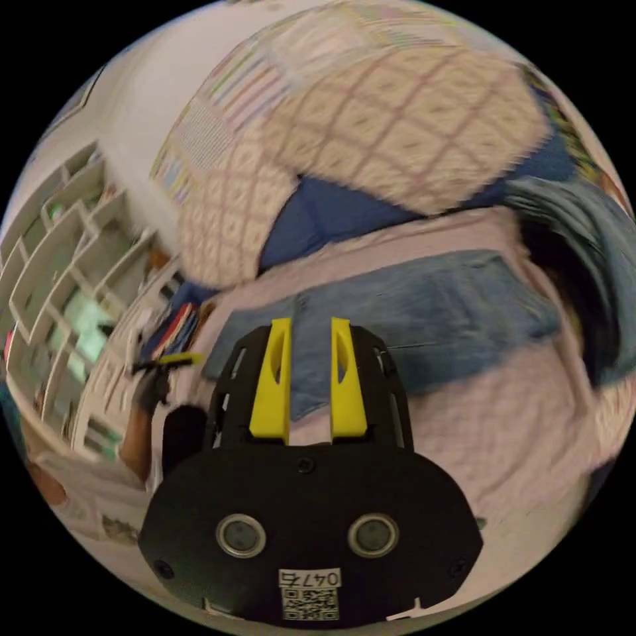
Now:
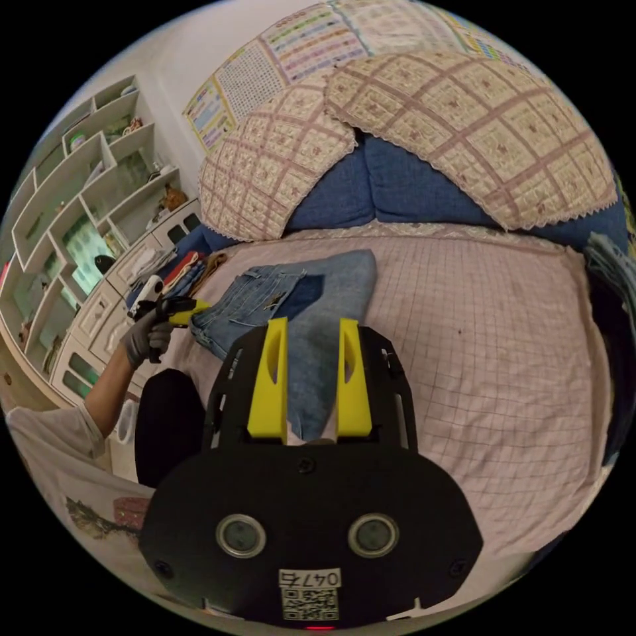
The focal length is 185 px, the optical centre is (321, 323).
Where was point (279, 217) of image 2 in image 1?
[250, 262]
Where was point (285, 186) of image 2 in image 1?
[249, 234]
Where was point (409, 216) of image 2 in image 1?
[349, 233]
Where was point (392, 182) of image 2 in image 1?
[329, 210]
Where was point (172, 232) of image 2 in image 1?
[163, 290]
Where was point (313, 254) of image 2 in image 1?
[281, 286]
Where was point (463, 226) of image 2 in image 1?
[395, 226]
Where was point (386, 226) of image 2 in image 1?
[335, 247]
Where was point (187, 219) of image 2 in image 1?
[175, 276]
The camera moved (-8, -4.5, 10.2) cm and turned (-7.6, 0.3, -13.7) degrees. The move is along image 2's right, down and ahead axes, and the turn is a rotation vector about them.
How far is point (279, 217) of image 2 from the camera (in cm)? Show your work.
Match in image 1: (250, 262)
Lens distortion: too large to triangulate
Depth ≈ 64.5 cm
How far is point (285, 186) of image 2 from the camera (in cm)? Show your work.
Match in image 1: (249, 234)
Lens distortion: too large to triangulate
Depth ≈ 55.8 cm
